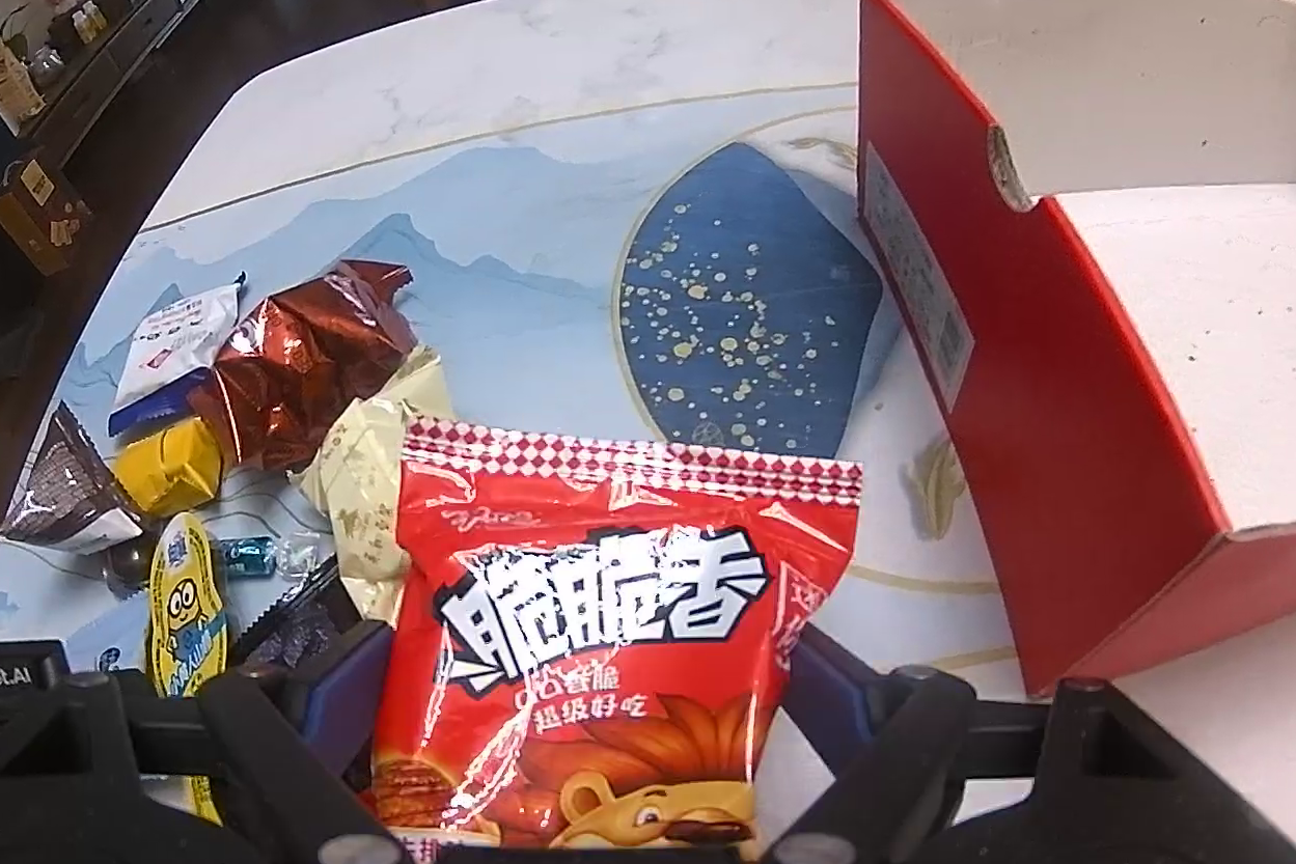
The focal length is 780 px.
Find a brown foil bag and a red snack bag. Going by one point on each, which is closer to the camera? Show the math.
Brown foil bag: at (322, 343), depth ≈ 25.4 cm
Red snack bag: at (604, 610), depth ≈ 13.3 cm
Depths: 13.3 < 25.4
Answer: red snack bag
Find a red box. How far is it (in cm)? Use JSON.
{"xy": [1152, 213], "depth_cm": 26.9}
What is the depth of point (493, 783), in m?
0.119
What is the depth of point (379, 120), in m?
0.414
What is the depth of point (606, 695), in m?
0.126
